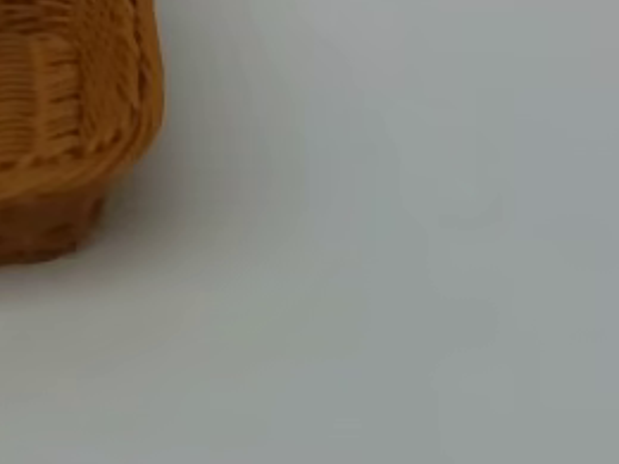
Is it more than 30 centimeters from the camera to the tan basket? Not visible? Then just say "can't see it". Yes
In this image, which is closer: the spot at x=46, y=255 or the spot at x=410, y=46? The spot at x=46, y=255
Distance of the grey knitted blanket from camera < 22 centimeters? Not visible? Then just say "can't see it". can't see it
